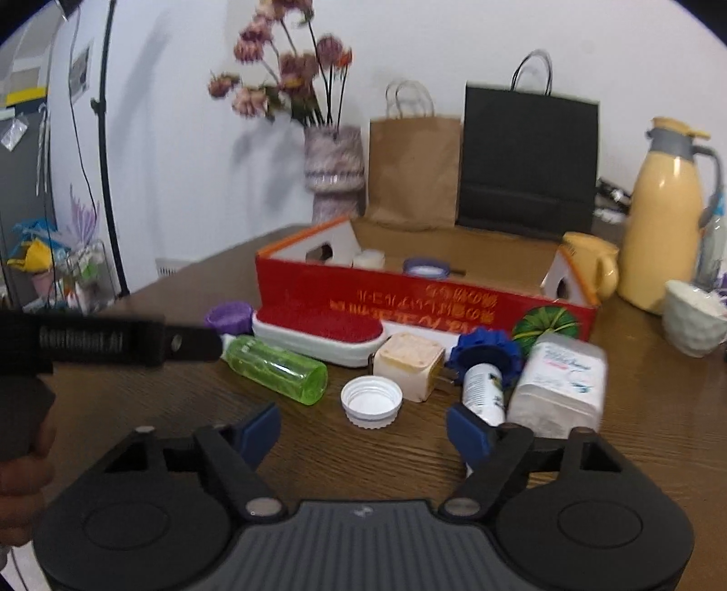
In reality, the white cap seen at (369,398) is 40 mm wide.
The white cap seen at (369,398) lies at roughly 224 mm from the camera.
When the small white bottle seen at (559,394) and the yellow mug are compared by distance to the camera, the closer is the small white bottle.
